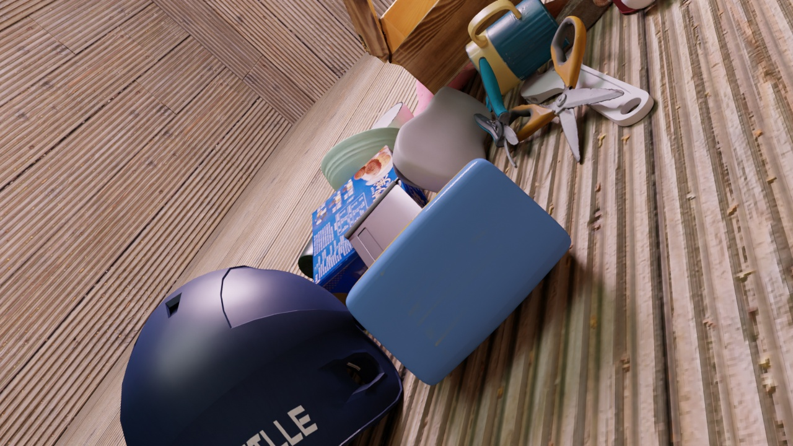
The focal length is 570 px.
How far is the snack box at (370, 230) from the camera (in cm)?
74.8
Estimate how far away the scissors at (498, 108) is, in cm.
68.7
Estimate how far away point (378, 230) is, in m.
0.603
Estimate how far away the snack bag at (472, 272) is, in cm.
50.3
